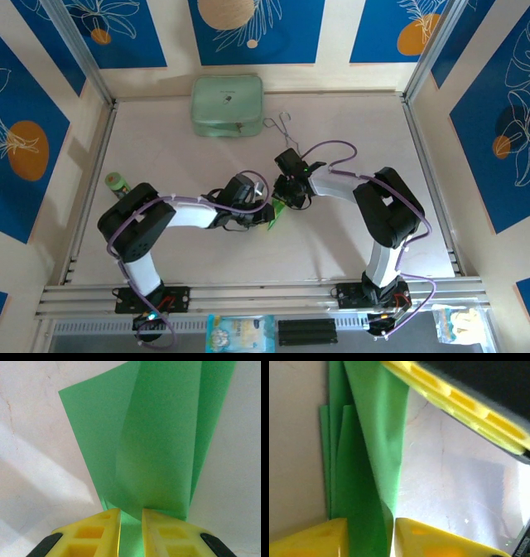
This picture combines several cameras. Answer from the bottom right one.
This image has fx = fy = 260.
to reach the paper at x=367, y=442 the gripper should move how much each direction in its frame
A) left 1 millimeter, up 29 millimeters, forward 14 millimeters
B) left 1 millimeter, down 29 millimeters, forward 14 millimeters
A
